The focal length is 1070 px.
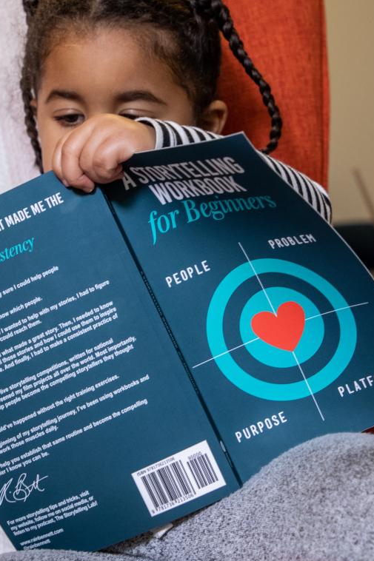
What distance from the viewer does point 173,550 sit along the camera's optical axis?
762 mm

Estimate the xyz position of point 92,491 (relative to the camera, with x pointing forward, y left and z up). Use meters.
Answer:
(0.77, 0.07, -0.15)

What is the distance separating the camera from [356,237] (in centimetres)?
275

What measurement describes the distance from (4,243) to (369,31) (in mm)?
2709

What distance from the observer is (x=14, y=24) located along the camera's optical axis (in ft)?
3.51

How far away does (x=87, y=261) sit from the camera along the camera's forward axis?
0.75 m

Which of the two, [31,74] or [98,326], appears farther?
[31,74]

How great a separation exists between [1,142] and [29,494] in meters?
0.39

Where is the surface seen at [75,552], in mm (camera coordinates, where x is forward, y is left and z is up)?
(769, 79, -194)

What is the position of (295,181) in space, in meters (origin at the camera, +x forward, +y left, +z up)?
(0.87, -0.09, 0.08)

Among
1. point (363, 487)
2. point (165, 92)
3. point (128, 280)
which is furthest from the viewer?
point (165, 92)

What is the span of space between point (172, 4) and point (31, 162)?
20 centimetres

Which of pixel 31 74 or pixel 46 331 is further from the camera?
pixel 31 74

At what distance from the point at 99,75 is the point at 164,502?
0.40 meters

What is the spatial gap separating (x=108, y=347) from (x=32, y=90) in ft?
1.25

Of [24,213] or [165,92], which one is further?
[165,92]

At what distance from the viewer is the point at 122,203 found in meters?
0.75

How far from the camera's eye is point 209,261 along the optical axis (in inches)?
30.3

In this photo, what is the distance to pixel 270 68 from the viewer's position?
42.0 inches

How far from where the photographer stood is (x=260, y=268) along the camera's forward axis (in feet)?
2.58

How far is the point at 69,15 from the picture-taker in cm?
100

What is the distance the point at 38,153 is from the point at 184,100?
16 centimetres

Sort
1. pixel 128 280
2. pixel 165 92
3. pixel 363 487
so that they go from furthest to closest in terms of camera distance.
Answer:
pixel 165 92 → pixel 128 280 → pixel 363 487
